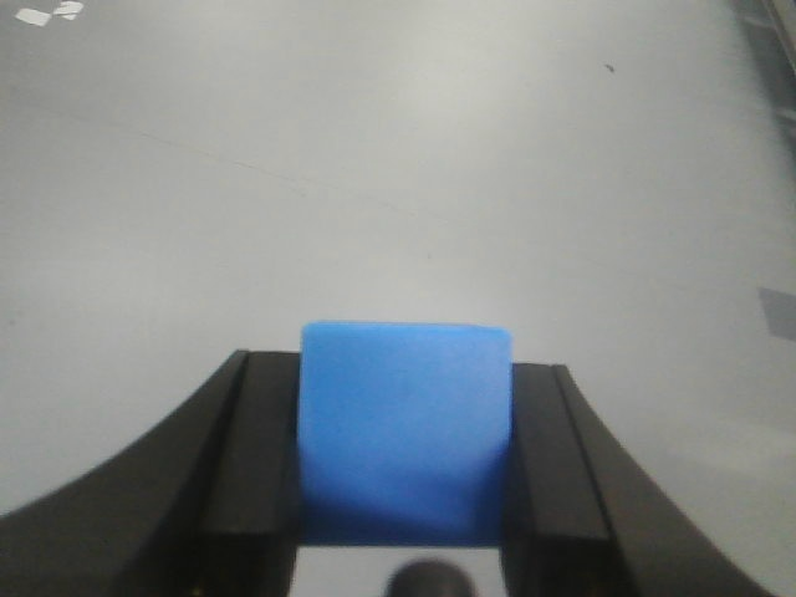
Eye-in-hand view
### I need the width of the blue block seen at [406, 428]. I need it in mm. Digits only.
33

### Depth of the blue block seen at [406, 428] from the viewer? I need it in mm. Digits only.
98

